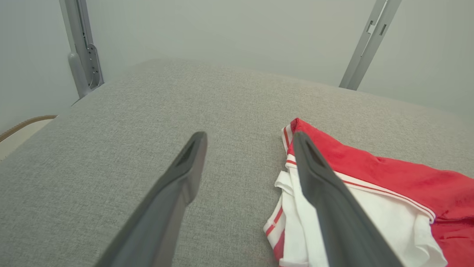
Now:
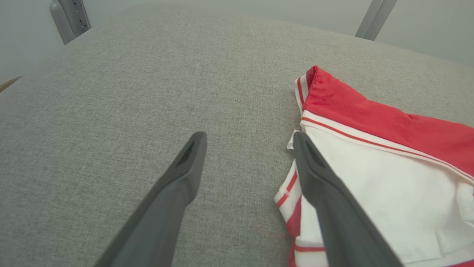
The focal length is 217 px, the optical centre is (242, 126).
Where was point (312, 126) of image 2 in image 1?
[295, 168]
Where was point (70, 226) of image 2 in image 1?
[94, 251]
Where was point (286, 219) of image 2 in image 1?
[273, 246]
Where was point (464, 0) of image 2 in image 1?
[434, 52]
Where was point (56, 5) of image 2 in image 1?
[73, 54]
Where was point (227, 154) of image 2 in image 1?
[225, 191]
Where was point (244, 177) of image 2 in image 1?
[239, 210]
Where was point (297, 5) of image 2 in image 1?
[287, 58]
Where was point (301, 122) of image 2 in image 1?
[286, 164]
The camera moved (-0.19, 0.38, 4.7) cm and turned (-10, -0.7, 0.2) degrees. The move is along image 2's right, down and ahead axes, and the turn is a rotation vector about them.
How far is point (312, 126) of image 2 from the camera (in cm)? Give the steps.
Match in image 1: (295, 168)
Lens distortion: small
Corrected for the turn = (295, 168) rotated by (10, 0.7, -0.2) degrees = (297, 129)
Disparity in x = 297 - 312 = -15 px
Pixels from centre = 297 - 242 = 55 px
Depth = (focal length * move right - pixels from centre * move ahead) / disparity = (217 * (-0.19) - 55 * 4.7) / (-15) = (-41.23 - 258.5) / (-15) = -299.73 / (-15) = 20.0 cm
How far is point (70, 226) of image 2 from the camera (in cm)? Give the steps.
Match in image 1: (94, 251)
Lens distortion: too large to triangulate
Estimated depth ≈ 14.2 cm
